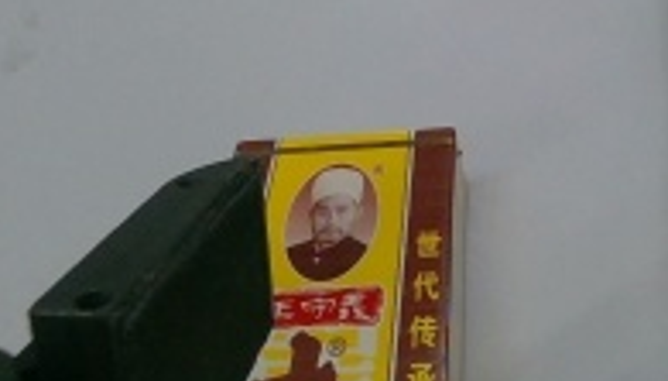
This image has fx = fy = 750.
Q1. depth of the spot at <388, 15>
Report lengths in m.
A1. about 0.257 metres

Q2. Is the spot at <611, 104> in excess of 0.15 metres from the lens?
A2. yes

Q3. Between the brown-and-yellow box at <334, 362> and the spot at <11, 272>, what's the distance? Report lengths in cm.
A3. about 11.4 centimetres

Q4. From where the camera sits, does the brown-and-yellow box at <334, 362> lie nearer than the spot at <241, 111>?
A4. yes

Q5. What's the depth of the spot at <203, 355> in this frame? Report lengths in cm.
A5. about 8.3 centimetres

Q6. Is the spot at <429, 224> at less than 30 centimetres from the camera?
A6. yes

